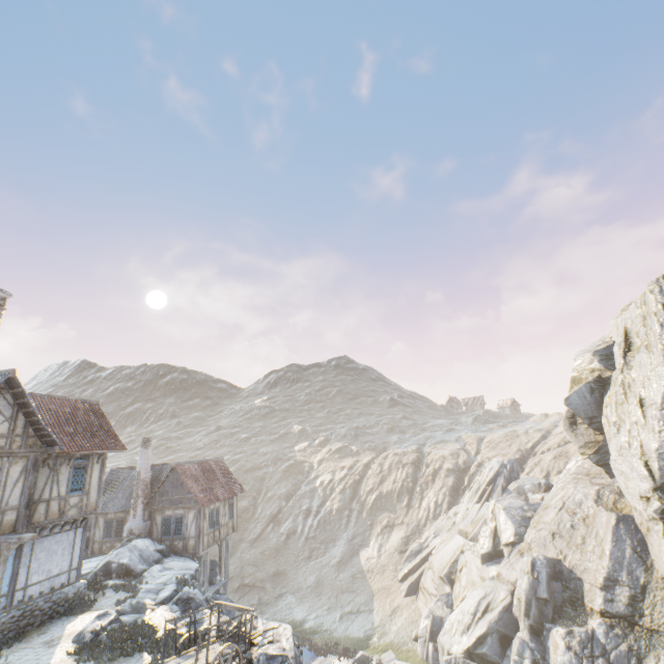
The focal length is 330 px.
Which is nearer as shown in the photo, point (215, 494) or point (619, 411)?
point (619, 411)

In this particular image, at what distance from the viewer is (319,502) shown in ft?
169

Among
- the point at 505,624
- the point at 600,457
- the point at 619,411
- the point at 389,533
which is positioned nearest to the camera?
the point at 619,411

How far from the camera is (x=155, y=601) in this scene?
50.2 ft

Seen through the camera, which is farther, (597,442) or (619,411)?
(597,442)

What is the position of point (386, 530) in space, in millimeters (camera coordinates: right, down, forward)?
(7091, 25864, 43219)

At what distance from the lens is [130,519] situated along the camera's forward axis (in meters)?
23.8

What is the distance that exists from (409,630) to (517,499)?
14.2 meters

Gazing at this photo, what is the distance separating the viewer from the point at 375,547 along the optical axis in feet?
135

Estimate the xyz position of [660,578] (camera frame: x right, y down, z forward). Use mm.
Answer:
(16180, 12142, 16359)

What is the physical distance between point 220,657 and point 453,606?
25.3m

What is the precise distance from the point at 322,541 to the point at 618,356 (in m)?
40.0

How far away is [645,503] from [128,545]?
29.2m

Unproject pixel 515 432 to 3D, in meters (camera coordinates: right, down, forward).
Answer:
(33.65, 18.40, 61.00)

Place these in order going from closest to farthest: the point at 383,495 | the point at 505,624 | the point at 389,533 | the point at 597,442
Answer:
the point at 505,624, the point at 597,442, the point at 389,533, the point at 383,495

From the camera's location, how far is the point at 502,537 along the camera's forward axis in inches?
1033

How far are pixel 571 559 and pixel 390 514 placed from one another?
93.8ft

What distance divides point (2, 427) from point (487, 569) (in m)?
32.1

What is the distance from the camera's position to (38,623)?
14.2 metres

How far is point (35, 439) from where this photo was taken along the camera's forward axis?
1387cm

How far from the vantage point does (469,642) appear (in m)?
20.7

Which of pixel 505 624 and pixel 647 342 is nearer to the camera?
pixel 647 342

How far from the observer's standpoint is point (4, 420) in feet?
42.3
